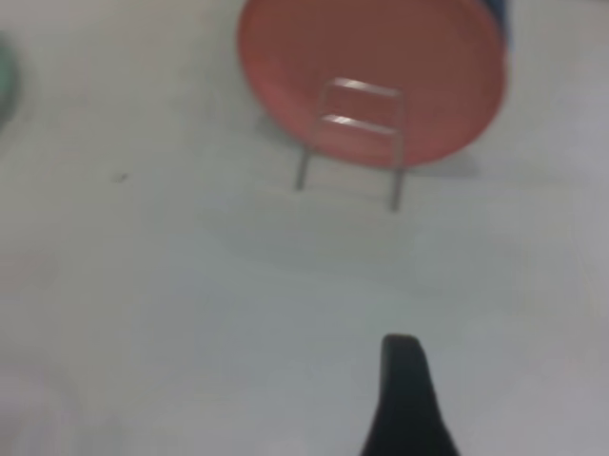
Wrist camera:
### Which is closest to the camera between the surface at 579,395 and the surface at 512,62?
The surface at 579,395.

### Which is closest to the camera between the surface at 66,438 and the rack at 354,142?
The surface at 66,438.

### Which is closest to the camera between the surface at 161,225 and the surface at 22,61?
The surface at 161,225.

### Check: the surface at 360,384 nearer than 30 centimetres to camera?
No.

### How far away does the surface at 501,324 sit from the point where this was shot (centimeters)? Don't use digits.
Forty-five centimetres.

